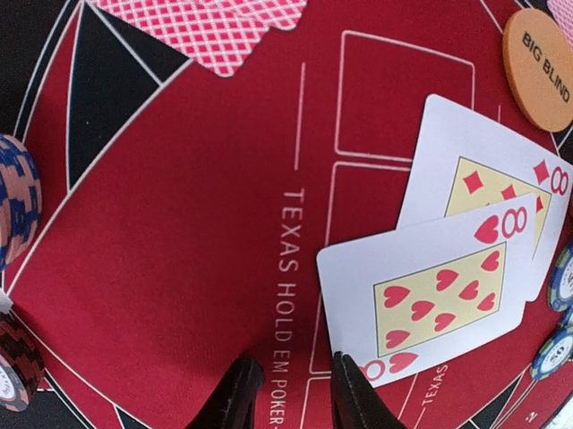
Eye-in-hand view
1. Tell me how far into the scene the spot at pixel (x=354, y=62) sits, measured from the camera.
2.9 in
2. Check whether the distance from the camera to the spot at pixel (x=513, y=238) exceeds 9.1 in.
nope
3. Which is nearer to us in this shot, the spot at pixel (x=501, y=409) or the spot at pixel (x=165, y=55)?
the spot at pixel (x=165, y=55)
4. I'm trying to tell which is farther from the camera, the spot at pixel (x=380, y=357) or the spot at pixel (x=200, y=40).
the spot at pixel (x=380, y=357)
